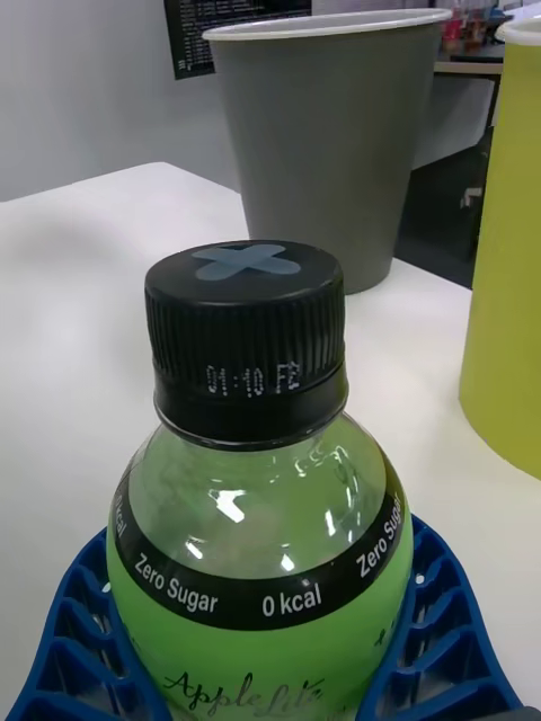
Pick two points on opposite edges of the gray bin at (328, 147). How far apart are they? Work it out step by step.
True size: about 28.8 cm
Opposite edges: (325, 14), (355, 293)
Size in the image = sqrt((355 - 325)^2 + (293 - 14)^2) = 281 px
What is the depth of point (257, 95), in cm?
34.3
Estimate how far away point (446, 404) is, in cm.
33.5
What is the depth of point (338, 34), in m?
0.297
